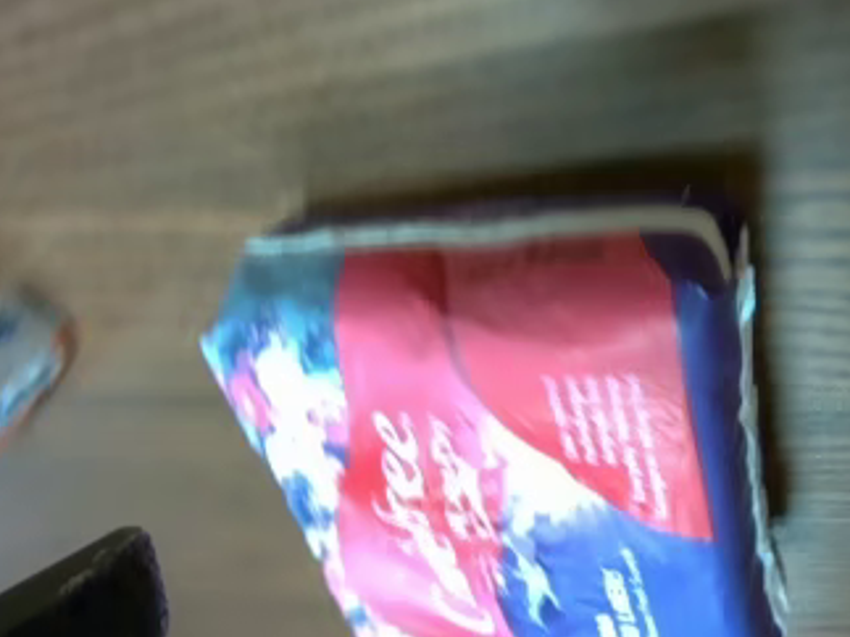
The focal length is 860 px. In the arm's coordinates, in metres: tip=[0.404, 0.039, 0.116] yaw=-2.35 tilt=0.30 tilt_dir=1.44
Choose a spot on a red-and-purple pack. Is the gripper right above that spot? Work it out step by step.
Red-and-purple pack: at (477, 359)
Going straight down, the gripper lands at: (680, 124)
Error right in the image ≈ -0.031 m
Error up in the image ≈ -0.031 m
Image right, in the arm's axes = (cos(yaw), sin(yaw)) = (cos(-2.35), sin(-2.35)) = (-0.703, -0.711)
Image up, in the arm's axes = (-sin(yaw), cos(yaw)) = (0.711, -0.703)
Move = error right × image right + error up × image up = -0.031 × (-0.703, -0.711) + (-0.031) × (0.711, -0.703) = (0.000, 0.044) m
Target = tip + move = (0.404, 0.039) + (0.000, 0.044) = (0.404, 0.083) m
Length of the move = √(0.000² + 0.044²) = 0.044 m
Lined up (within 0.02 m)? 0.044 ≥ 0.02, so no
